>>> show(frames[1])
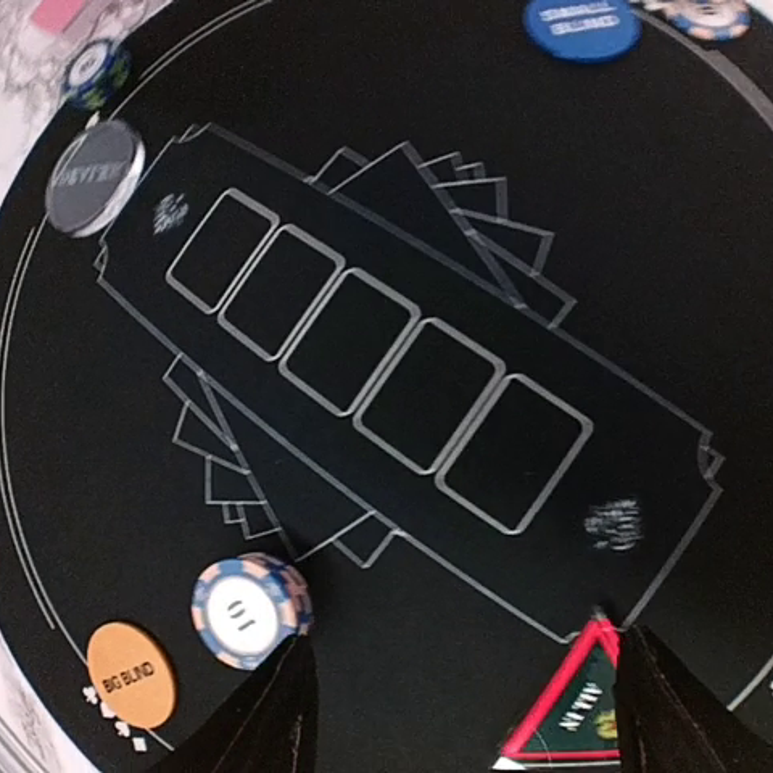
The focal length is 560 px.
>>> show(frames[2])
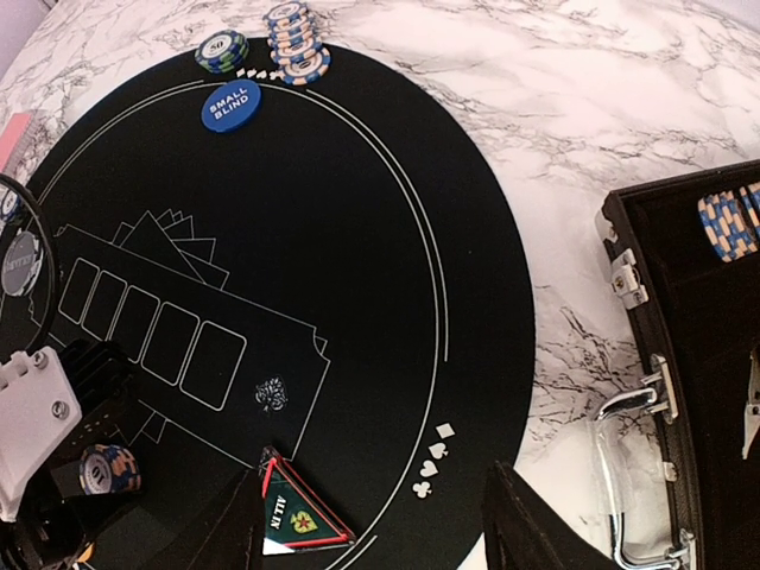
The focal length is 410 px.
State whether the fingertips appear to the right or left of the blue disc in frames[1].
left
